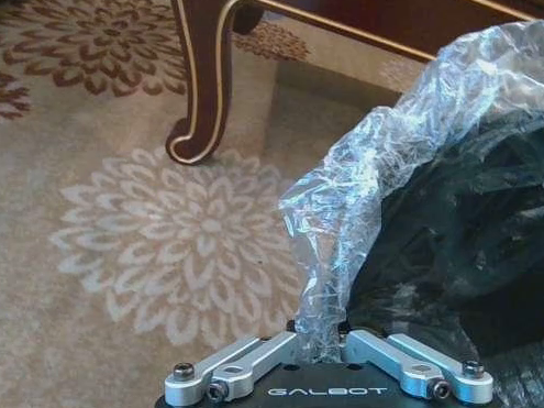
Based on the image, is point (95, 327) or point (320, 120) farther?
point (320, 120)

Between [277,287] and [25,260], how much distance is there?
13.68 inches

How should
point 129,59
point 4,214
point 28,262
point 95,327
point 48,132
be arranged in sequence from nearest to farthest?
point 95,327, point 28,262, point 4,214, point 48,132, point 129,59

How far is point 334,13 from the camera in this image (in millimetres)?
623

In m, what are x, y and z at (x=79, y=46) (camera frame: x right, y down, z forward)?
(-0.441, -0.361, 1.032)

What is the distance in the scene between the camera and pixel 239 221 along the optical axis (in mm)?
744

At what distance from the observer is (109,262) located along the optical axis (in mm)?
614

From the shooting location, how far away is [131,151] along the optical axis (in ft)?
2.645

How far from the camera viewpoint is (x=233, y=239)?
71.0 cm

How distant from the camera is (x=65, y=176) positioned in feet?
2.348

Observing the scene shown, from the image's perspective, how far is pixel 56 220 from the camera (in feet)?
2.115

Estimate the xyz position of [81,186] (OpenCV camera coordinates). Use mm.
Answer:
(-304, -28, 709)

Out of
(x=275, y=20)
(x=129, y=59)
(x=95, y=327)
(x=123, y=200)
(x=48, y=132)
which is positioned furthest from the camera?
(x=275, y=20)

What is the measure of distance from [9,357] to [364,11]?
2.058 ft

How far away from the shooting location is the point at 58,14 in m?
1.119

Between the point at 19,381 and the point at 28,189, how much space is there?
312 millimetres

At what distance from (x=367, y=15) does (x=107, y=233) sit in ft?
1.613

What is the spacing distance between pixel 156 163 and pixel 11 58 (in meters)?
0.412

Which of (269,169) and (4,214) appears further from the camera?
(269,169)

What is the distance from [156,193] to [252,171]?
20.0 cm

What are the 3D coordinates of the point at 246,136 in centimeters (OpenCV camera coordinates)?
(-5.3, -14.3, 94.2)

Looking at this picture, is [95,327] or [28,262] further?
[28,262]

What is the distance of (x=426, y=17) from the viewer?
61.3cm
